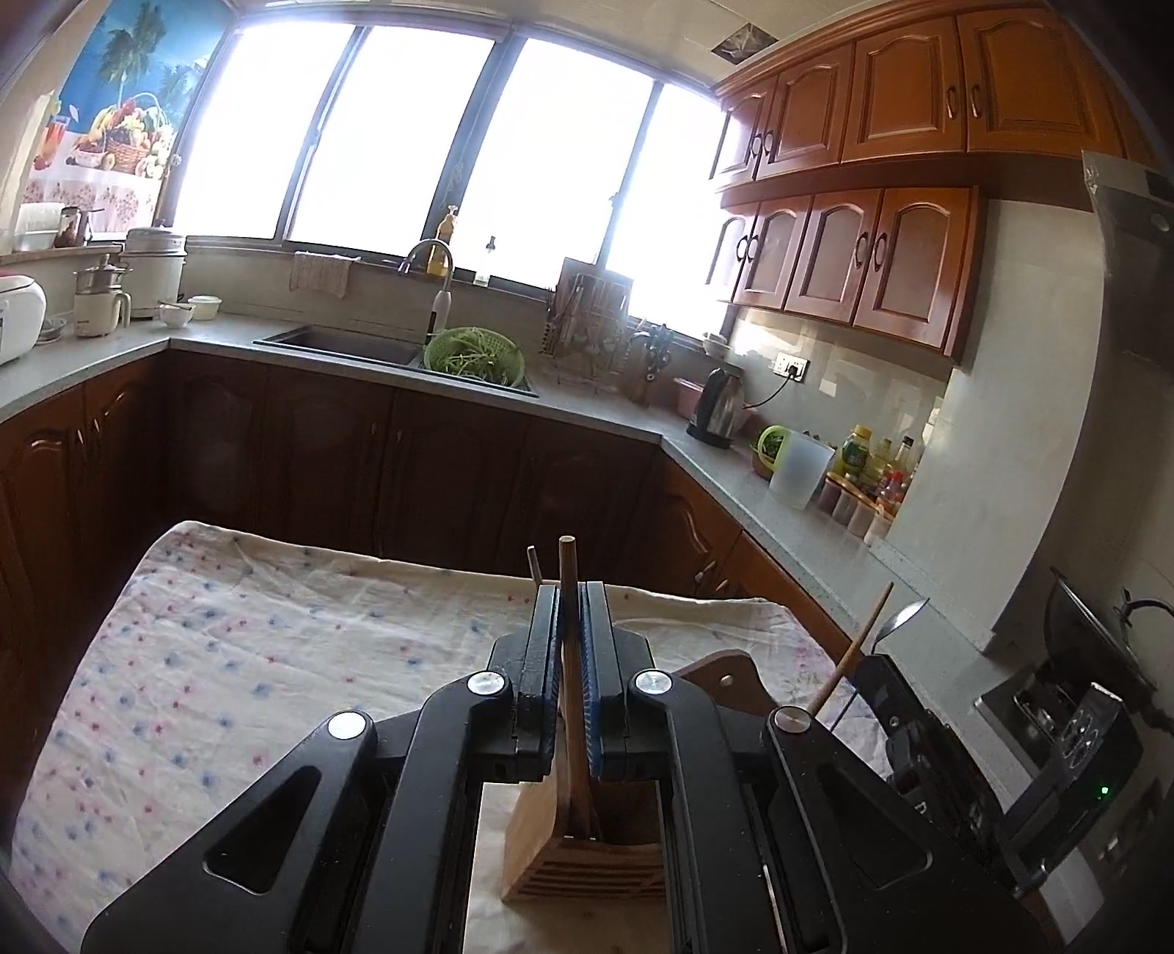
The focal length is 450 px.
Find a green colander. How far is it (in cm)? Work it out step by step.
Location: (475, 357)
Endpoints: (427, 344), (525, 364)
Size in pixels = sqrt((525 - 427)**2 + (364 - 344)**2) = 100 px
Real size ~ 30.9 cm
Depth = focal length * real size / size in pixels = 450 * 30.9 / 100 = 139.1 cm
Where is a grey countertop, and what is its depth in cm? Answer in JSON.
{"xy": [734, 483], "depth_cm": 97.8}
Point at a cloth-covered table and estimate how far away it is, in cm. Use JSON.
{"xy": [219, 660], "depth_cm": 26.2}
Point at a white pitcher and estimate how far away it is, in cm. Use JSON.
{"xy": [799, 470], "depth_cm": 95.4}
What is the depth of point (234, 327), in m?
1.07
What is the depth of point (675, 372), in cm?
164.9
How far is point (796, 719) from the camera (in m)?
0.06
